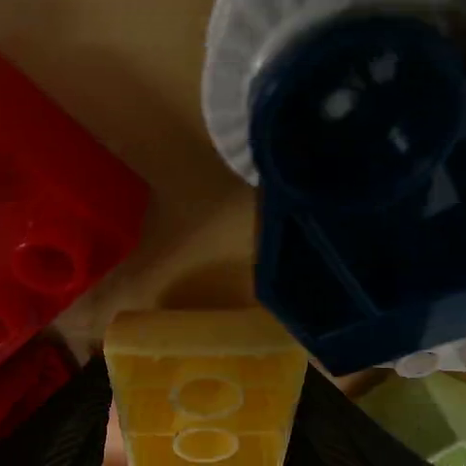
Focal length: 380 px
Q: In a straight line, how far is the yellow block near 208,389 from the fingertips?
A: roughly 26 millimeters
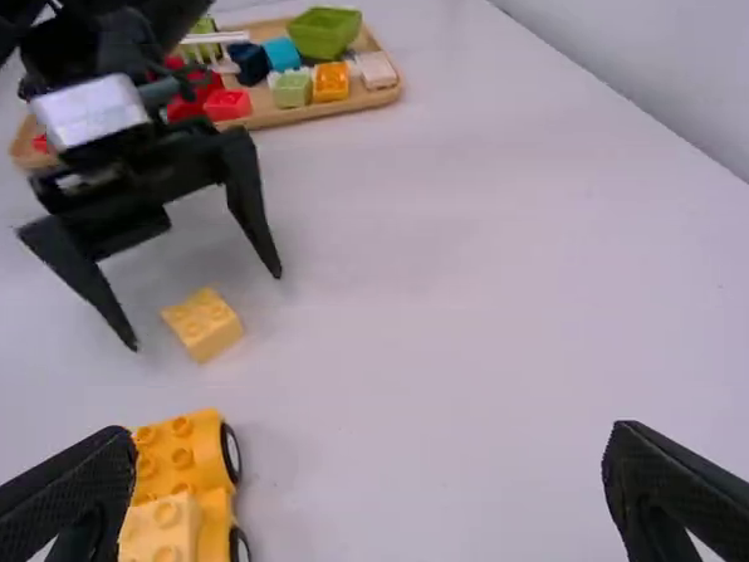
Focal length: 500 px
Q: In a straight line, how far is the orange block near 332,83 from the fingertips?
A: roughly 444 millimeters
